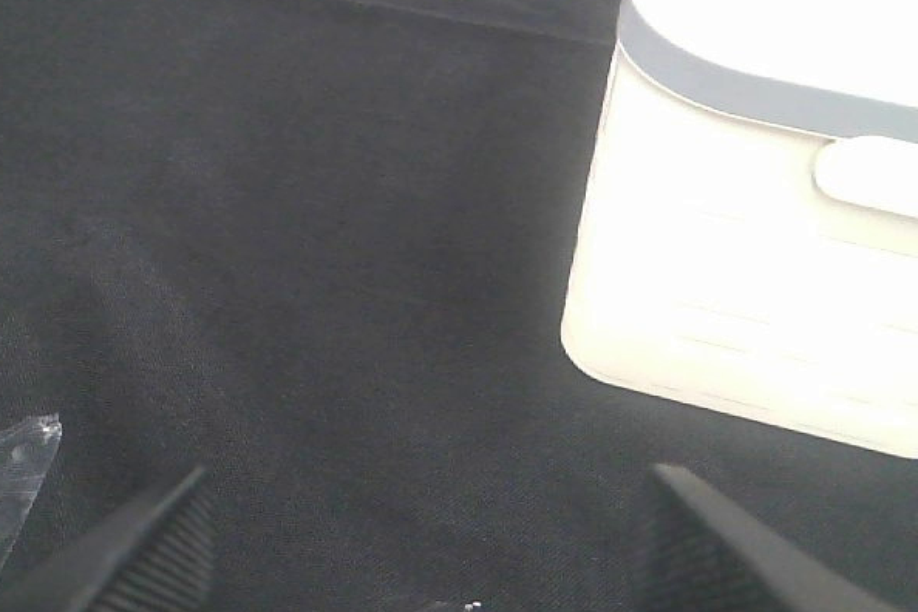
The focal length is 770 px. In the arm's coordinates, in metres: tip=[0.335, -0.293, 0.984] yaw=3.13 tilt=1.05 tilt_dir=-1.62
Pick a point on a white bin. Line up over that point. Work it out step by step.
White bin: at (733, 286)
Spot straight below the gripper: below the picture
Error right in the picture ≈ 0.147 m
Error up in the picture ≈ 0.171 m
Picture right, in the arm's axes = (cos(yaw), sin(yaw)) = (cos(3.13), sin(3.13)) = (-1.000, 0.012)
Picture up, in the arm's axes = (-sin(yaw), cos(yaw)) = (-0.012, -1.000)
Move = error right · picture right + error up · picture up = 0.147 · (-1.000, 0.012) + 0.171 · (-0.012, -1.000) = (-0.149, -0.169) m
Target = tip + move = (0.335, -0.293) + (-0.149, -0.169) = (0.186, -0.462) m
Length of the move = √((-0.149)² + (-0.169)²) = 0.225 m
Lined up before moving (within 0.02 m)? 0.225 ≥ 0.02, so no
